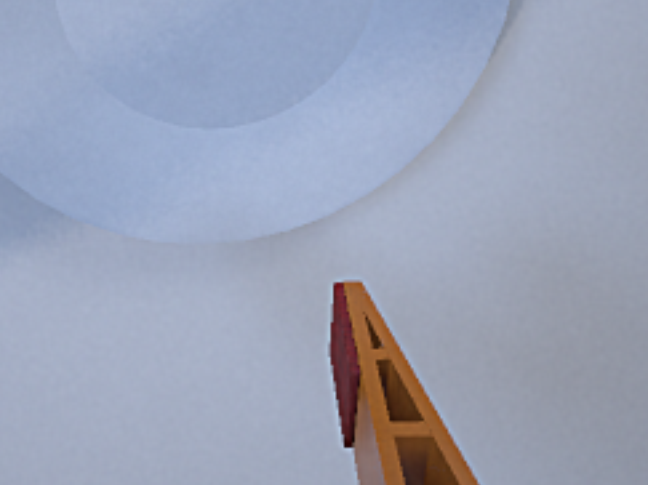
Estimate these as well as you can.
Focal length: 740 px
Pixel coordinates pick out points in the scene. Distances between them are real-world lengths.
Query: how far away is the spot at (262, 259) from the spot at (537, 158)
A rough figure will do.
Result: About 12 centimetres
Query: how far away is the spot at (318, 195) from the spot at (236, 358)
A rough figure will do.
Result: About 11 centimetres
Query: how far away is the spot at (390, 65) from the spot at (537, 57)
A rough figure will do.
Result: About 6 centimetres
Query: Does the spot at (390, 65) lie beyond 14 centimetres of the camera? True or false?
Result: True
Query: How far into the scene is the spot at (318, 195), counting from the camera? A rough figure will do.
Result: About 28 centimetres
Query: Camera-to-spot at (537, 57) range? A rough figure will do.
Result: About 29 centimetres
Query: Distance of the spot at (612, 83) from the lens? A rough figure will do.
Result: About 31 centimetres
